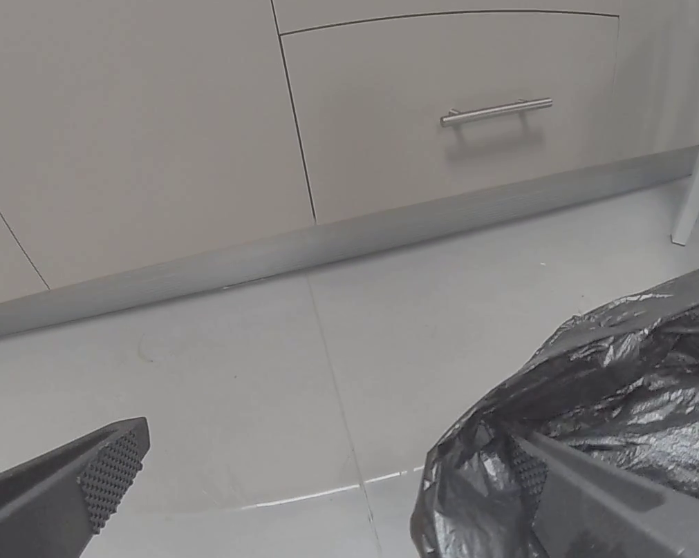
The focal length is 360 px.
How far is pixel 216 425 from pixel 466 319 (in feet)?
1.060

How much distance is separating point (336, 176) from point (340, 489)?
0.328 meters

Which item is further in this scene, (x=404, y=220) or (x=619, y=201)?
(x=619, y=201)

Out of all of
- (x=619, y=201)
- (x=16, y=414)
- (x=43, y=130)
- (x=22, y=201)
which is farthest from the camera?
(x=619, y=201)

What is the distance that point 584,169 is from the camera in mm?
559

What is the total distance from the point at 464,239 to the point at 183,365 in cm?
46.2

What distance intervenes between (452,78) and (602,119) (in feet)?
0.905

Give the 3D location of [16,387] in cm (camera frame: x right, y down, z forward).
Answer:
(-50.0, 18.0, 39.4)

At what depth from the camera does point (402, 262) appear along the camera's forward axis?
0.545 metres

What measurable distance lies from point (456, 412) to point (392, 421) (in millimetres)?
67

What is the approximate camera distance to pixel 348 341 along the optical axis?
439mm

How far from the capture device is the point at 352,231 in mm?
528

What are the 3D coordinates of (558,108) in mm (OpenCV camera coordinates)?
(286, -222, 415)

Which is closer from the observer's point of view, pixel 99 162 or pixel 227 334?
pixel 99 162

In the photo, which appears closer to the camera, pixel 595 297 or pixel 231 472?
pixel 231 472

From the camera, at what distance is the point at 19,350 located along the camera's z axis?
45.3 cm

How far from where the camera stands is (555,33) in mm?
347

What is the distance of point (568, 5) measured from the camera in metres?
0.326

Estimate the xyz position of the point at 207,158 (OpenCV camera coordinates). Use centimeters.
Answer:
(-15.0, -12.8, 34.6)

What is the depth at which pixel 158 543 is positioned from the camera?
0.261 metres

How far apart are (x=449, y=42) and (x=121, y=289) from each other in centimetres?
56.2

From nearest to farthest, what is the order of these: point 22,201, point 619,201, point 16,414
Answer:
1. point 22,201
2. point 16,414
3. point 619,201

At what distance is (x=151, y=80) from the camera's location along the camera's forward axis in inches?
11.00
